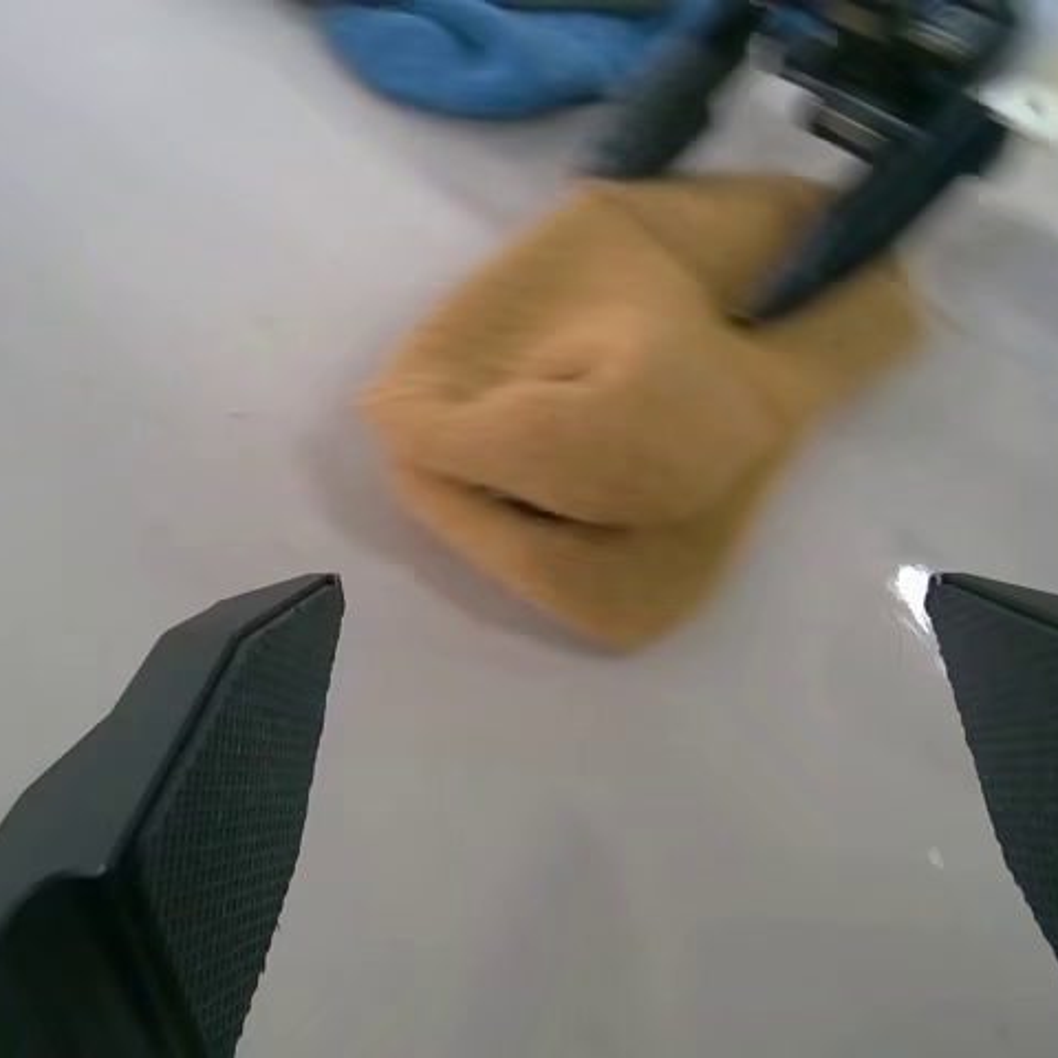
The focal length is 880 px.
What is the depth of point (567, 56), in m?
0.260
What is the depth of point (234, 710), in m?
0.071
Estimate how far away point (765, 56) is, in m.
0.237
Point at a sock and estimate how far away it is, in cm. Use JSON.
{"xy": [624, 439], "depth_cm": 14.8}
